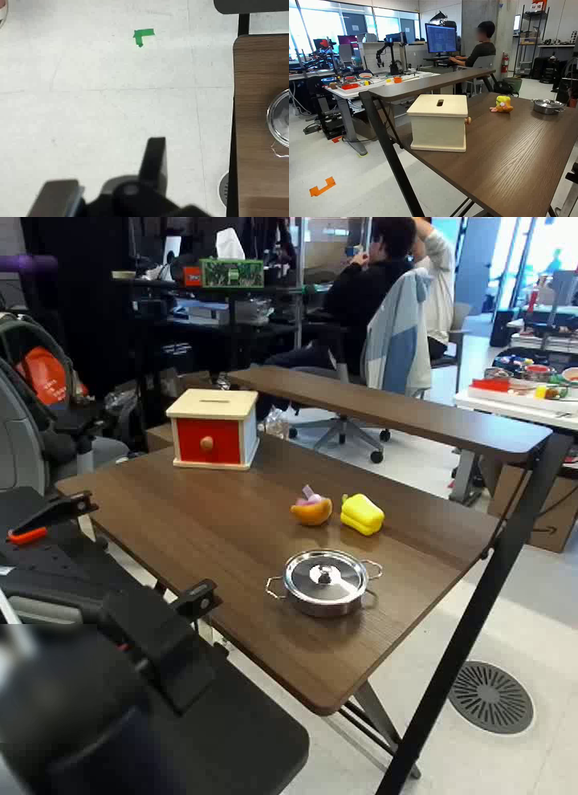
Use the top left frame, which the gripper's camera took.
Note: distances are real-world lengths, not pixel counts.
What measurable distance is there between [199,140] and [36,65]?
0.728m

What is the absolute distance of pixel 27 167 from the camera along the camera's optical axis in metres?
1.876

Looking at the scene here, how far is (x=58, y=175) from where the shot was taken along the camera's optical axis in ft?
6.031

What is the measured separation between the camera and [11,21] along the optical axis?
1594 millimetres

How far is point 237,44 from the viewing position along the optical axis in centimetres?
57.4

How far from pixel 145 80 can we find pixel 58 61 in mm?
364

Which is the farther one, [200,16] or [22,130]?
[22,130]

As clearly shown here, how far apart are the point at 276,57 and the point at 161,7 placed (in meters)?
0.870

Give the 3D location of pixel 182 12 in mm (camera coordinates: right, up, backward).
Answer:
(134, 341, -1351)

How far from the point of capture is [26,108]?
1.743 metres

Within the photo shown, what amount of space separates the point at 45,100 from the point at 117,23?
0.488 meters

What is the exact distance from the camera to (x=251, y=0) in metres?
0.514

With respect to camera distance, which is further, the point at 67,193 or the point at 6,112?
the point at 6,112

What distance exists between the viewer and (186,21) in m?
1.357

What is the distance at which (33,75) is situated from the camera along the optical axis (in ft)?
5.455

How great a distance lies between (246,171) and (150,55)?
0.886 meters

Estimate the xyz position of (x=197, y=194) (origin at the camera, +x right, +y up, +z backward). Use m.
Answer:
(0.230, -0.371, -1.639)

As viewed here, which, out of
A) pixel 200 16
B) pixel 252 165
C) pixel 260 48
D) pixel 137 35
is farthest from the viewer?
pixel 137 35

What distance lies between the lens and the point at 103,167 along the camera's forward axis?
173.7 centimetres

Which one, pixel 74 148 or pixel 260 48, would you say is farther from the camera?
pixel 74 148

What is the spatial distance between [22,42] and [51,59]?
0.129 meters

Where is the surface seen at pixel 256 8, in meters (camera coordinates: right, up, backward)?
(0.156, 0.140, -0.516)

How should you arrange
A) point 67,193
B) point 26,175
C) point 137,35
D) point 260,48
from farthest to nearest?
point 26,175 > point 137,35 > point 260,48 > point 67,193
